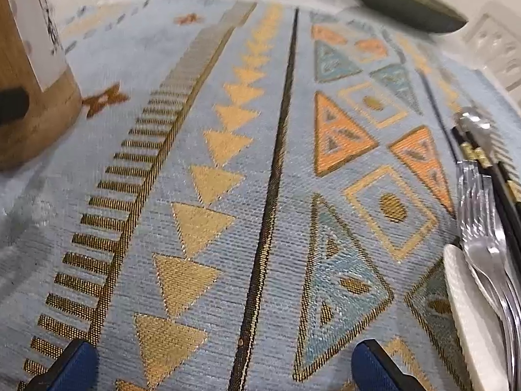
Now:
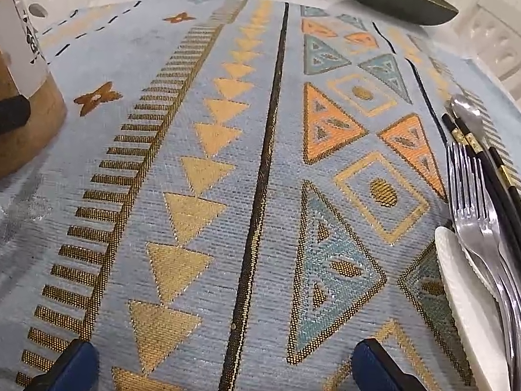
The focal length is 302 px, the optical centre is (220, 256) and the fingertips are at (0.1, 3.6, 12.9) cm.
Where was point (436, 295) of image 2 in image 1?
[442, 313]
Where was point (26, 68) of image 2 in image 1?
[45, 58]
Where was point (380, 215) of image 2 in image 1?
[389, 231]
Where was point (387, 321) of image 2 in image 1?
[393, 339]
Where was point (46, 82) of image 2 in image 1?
[64, 73]
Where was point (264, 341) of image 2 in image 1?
[271, 358]
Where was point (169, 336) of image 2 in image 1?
[175, 351]
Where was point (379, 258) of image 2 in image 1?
[387, 275]
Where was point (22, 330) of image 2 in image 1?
[24, 338]
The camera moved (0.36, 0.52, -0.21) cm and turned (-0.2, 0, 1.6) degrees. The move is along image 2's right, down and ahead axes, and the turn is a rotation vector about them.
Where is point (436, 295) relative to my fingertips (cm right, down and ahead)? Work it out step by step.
Match in image 1: (442, 313)
Lens distortion: too large to triangulate
Depth by eye ~ 11.6 cm
Right of the camera ~ 10.3 cm
Down from the camera ~ 1.8 cm
From the fingertips = (right, down, depth) - fingertips = (10.3, 1.8, 11.6) - (0.1, 3.6, 12.9) = (10.2, -1.8, -1.3) cm
Would closing now pinch that exact spot? no
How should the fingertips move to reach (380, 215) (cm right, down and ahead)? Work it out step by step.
Match in image 1: (389, 231)
Lens distortion: too large to triangulate
Depth by eye ~ 13.7 cm
Right of the camera ~ 8.1 cm
Down from the camera ~ -2.1 cm
From the fingertips = (right, down, depth) - fingertips = (8.1, -2.1, 13.7) - (0.1, 3.6, 12.9) = (8.0, -5.7, 0.8) cm
Would closing now pinch that exact spot? no
